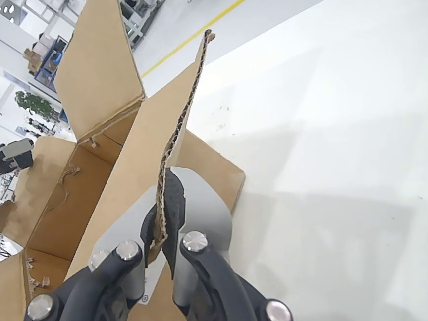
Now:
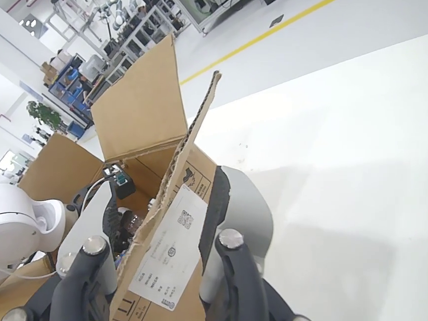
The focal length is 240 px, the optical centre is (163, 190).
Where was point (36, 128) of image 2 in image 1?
[28, 119]
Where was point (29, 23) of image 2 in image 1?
[7, 10]
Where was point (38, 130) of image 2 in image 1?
[30, 121]
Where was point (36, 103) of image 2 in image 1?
[24, 93]
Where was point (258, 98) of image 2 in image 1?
[241, 53]
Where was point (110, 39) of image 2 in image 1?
hidden
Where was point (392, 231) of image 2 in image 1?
[403, 189]
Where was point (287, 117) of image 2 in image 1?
[273, 68]
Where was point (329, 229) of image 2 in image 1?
[325, 194]
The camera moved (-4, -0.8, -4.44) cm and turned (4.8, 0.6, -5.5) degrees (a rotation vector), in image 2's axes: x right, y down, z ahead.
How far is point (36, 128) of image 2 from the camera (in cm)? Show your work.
Same point in image 1: (28, 119)
Lens distortion: small
Without the rotation = (28, 119) rotated by (-4.8, -0.6, 5.5) degrees = (34, 128)
Disparity in x = 34 - 36 = -2 px, too small to triangulate
Depth: about 690.6 cm
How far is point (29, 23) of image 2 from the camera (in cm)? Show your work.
Same point in image 1: (7, 10)
Lens distortion: too large to triangulate
Depth: about 640.3 cm
